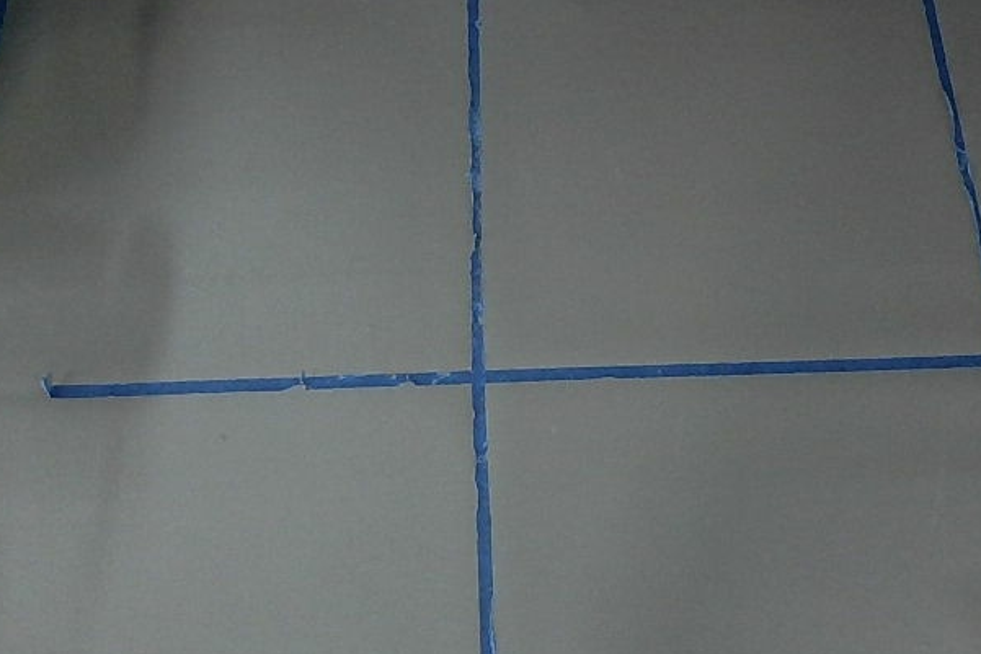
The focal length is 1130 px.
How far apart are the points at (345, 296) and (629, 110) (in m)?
0.278
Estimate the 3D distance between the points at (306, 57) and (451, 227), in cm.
19.9
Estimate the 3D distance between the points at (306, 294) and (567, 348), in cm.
20.3
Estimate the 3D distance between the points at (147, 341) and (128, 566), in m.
0.163
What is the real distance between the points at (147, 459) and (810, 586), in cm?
47.5
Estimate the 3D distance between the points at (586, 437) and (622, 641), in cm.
14.2
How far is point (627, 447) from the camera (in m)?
0.819
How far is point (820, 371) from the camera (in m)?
0.848
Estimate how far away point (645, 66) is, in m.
0.957
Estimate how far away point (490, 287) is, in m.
0.862
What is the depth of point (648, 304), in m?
0.864
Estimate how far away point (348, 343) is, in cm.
84.3
